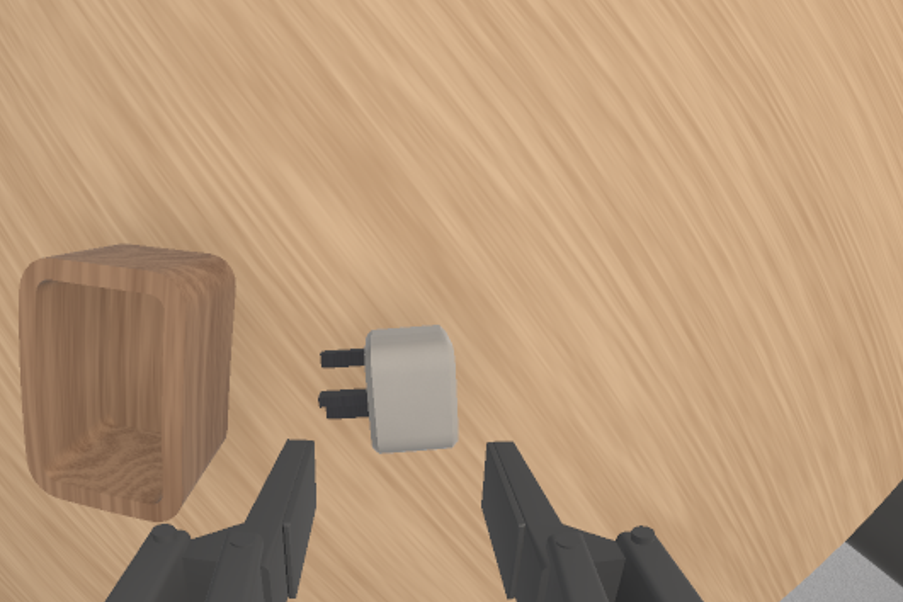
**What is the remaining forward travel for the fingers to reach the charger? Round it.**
2 inches

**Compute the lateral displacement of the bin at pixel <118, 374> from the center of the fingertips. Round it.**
Left by 5 inches

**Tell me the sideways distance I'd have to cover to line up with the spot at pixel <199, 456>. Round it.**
Left by 3 inches

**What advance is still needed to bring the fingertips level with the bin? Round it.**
4 inches

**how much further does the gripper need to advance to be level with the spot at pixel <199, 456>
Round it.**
2 inches

